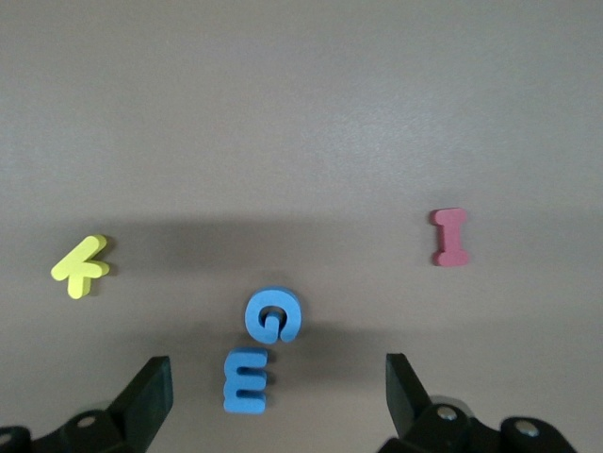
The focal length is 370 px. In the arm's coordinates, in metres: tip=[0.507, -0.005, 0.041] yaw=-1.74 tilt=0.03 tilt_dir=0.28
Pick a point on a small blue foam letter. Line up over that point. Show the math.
Small blue foam letter: at (277, 325)
Where the gripper would land: (284, 329)
Offset right in the picture ≈ -0.004 m
Offset up in the picture ≈ 0.002 m
Picture right, in the arm's axes = (cos(yaw), sin(yaw)) = (cos(-1.74), sin(-1.74)) = (-0.168, -0.986)
Picture up, in the arm's axes = (-sin(yaw), cos(yaw)) = (0.986, -0.168)
Move = offset right · picture right + offset up · picture up = -0.004 · (-0.168, -0.986) + 0.002 · (0.986, -0.168) = (0.003, 0.004) m
Goal = tip + move = (0.507, -0.005) + (0.003, 0.004) = (0.510, -0.001) m
Length of the move = √(0.003² + 0.004²) = 0.005 m
Lined up before the move (within 0.02 m)? 0.005 < 0.02, so yes
